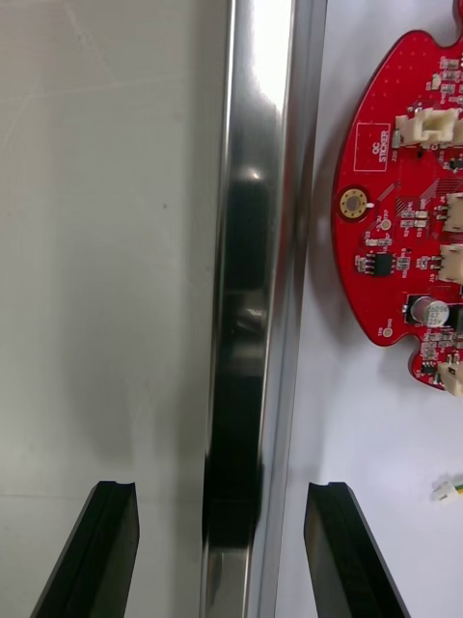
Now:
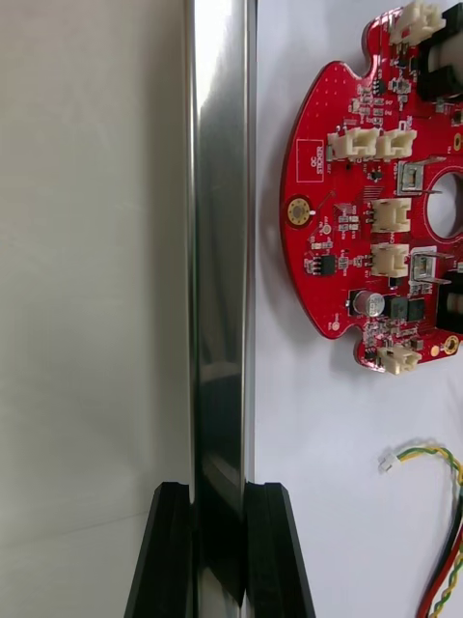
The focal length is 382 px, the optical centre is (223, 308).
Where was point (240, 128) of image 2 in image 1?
moved
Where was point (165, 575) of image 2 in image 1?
on the gripper
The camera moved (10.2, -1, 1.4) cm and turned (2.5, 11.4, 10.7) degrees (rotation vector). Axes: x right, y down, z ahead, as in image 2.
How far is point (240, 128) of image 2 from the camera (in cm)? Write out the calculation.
Match in image 1: it moved, so can't triangulate
Depth by eye ~ 7.5 cm
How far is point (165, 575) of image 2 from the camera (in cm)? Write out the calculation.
Match in image 1: it moves with the camera, so can't triangulate
Depth by eye ~ 7.0 cm
